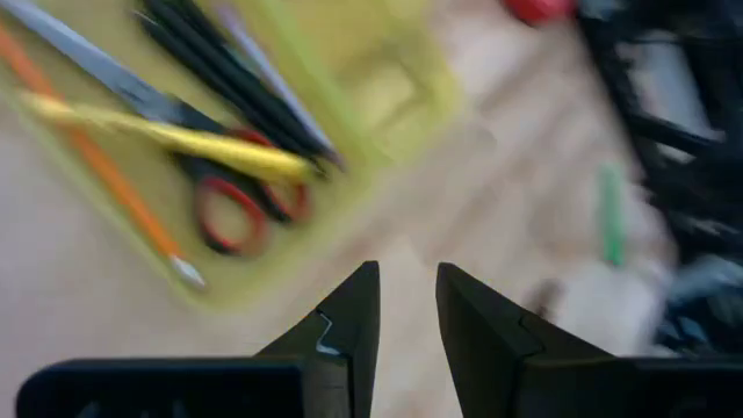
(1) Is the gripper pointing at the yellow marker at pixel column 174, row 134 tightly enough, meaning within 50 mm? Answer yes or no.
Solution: No
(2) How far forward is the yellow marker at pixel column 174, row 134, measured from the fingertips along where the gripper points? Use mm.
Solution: Around 108 mm
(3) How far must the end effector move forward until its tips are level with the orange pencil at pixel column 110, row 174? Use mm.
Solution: Around 88 mm
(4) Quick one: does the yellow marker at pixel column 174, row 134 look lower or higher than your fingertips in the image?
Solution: Higher
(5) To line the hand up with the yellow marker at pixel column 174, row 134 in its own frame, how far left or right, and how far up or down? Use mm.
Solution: Left: 119 mm / up: 27 mm
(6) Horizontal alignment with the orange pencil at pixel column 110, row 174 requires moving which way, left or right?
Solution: Left
